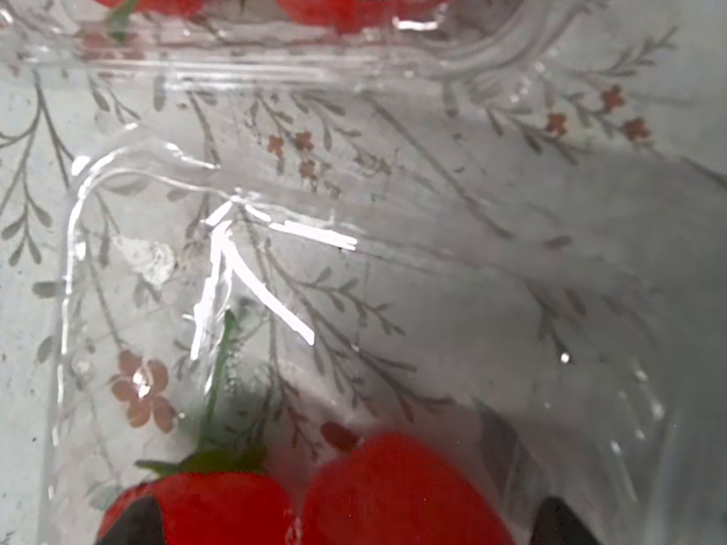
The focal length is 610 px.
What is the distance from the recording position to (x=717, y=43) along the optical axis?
99 mm

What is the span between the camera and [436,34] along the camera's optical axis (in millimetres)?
110

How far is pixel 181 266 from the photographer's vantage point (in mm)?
136

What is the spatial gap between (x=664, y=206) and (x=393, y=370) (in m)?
0.059

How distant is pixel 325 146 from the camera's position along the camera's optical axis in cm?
12.1

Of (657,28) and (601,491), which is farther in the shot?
(601,491)

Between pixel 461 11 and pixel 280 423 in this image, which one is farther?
pixel 280 423

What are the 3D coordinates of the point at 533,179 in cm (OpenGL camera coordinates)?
(3.1, 1.7, -11.2)

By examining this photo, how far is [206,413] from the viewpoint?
0.144 metres

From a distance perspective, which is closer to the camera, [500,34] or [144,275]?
[500,34]

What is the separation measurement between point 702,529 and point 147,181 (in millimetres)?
127

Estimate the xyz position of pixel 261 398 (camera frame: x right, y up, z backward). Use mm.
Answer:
(-23, -25, -139)

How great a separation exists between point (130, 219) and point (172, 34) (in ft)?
0.131

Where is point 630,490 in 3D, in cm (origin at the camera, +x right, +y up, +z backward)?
(5.0, -3.7, -12.2)

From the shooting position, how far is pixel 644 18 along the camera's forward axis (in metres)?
0.101

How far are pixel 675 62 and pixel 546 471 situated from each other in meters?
0.075

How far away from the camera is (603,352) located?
0.117 m

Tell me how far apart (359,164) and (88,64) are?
0.215 feet

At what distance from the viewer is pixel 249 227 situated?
13.0 cm

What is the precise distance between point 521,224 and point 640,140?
0.025m

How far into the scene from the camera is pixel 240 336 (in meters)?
0.136
